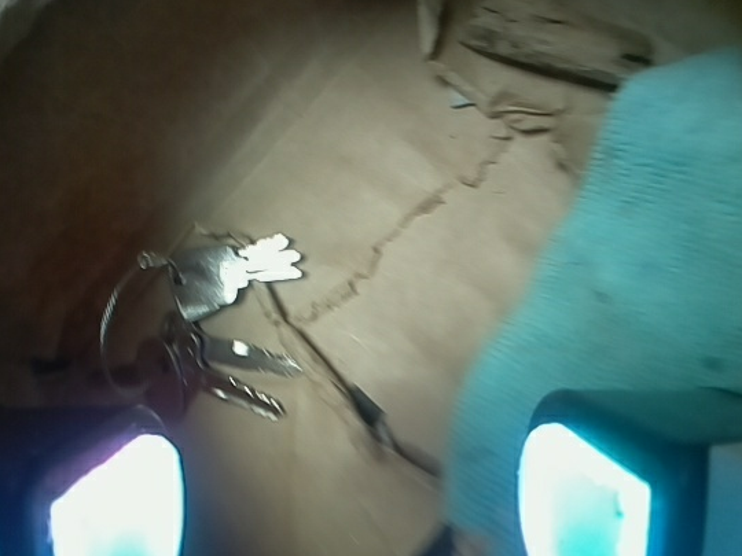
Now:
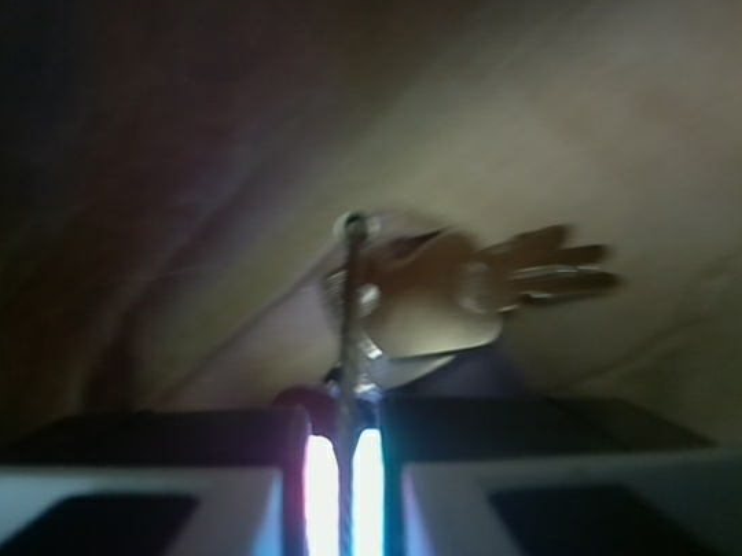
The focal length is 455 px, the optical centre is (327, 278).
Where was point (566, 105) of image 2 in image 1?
[276, 170]
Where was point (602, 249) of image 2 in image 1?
[292, 241]
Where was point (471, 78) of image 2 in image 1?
[238, 161]
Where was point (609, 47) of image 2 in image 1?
[296, 138]
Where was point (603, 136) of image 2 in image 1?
[292, 184]
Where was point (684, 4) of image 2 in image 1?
[337, 107]
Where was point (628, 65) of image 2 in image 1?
[304, 146]
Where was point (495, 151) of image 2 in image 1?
[247, 197]
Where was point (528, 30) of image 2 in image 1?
[263, 134]
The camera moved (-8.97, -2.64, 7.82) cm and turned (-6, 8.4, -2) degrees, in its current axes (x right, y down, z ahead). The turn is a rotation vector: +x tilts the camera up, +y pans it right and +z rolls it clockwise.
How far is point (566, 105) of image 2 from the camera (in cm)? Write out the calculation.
Match in image 1: (276, 170)
Lens distortion: too large to triangulate
Estimated depth ≈ 8.6 cm
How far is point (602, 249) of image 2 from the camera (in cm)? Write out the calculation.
Match in image 1: (292, 241)
Lens distortion: too large to triangulate
Estimated depth ≈ 8.5 cm
